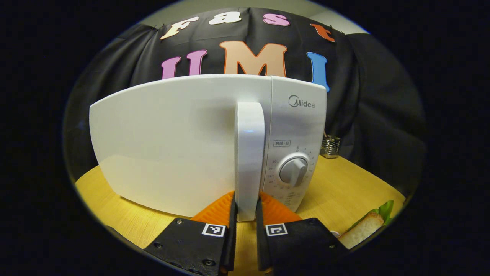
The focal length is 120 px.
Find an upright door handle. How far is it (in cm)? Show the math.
Position in the image: (249, 153)
Opposite edges: (234, 161), (262, 161)
Size in pixels = 262 - 234 = 28 px
Actual size ≈ 2.0 cm
Distance = focal length · actual size / size in pixels = 120 · 2.0 / 28 = 8.6 cm
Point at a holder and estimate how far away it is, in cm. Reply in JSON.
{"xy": [331, 145], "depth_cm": 44.2}
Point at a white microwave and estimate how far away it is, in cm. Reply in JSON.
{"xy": [172, 142], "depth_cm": 10.9}
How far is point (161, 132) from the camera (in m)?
0.105
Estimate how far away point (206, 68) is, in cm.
47.7
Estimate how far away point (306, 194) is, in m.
0.244
